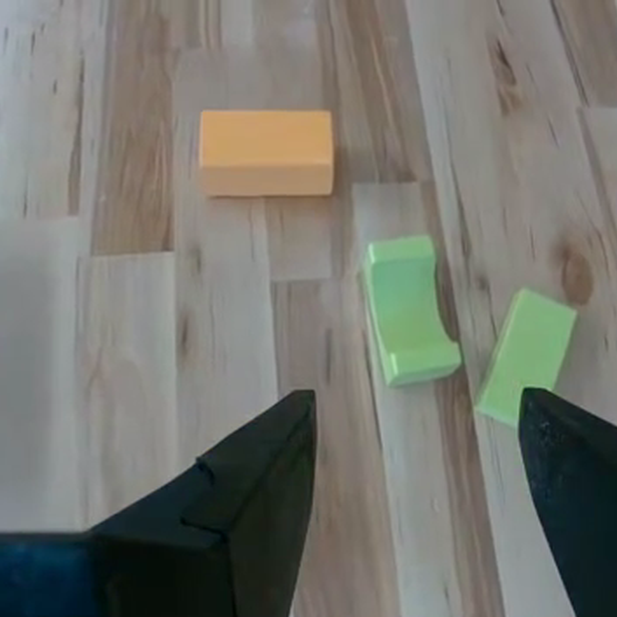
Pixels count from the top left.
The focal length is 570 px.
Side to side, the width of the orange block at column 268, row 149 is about 3.8cm.
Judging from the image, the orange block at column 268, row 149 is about 6.0cm long.
